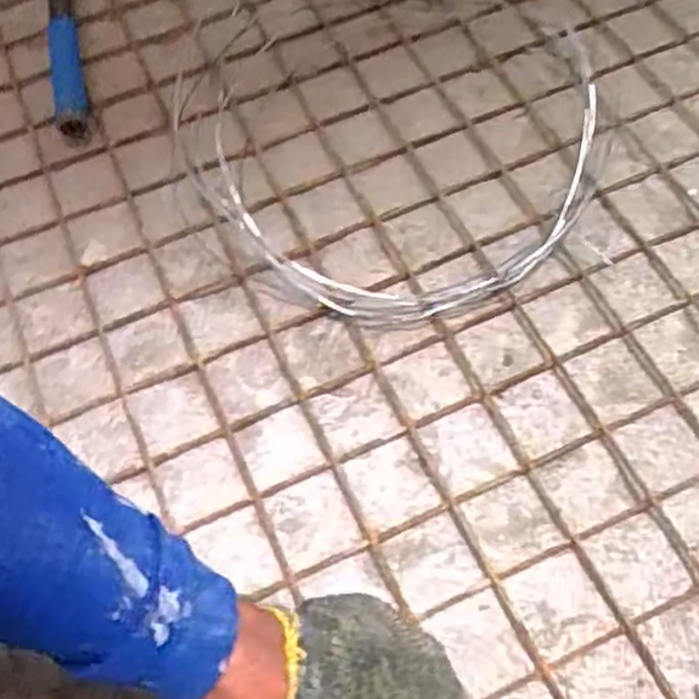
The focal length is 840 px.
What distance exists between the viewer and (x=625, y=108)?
0.676 metres

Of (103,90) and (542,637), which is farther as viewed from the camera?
(103,90)

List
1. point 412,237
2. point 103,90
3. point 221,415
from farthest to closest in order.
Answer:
point 103,90
point 412,237
point 221,415

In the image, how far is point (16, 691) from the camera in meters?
0.496

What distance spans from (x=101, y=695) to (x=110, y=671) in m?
0.165

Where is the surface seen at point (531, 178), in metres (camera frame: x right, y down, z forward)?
(0.144, -0.136, 0.659)

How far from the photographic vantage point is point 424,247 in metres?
0.630

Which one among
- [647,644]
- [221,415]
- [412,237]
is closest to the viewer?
[647,644]

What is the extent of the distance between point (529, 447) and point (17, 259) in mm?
407

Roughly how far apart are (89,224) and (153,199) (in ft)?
0.176

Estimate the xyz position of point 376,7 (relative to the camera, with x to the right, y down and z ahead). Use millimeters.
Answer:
(25, -314, 754)

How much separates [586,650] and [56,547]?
1.031 feet

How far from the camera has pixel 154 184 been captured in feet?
2.179

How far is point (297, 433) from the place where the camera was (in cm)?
57.0

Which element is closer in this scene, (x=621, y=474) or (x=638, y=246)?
(x=621, y=474)

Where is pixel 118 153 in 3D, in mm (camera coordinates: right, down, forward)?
(-191, -162, 681)

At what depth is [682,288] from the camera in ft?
1.986

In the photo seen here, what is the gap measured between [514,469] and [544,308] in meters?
0.123

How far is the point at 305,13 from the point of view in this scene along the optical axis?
75.1cm

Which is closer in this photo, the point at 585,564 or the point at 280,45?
the point at 585,564

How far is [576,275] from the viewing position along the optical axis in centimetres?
61.0

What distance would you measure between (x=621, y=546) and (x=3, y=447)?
36.9 centimetres

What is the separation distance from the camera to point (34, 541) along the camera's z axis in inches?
12.99
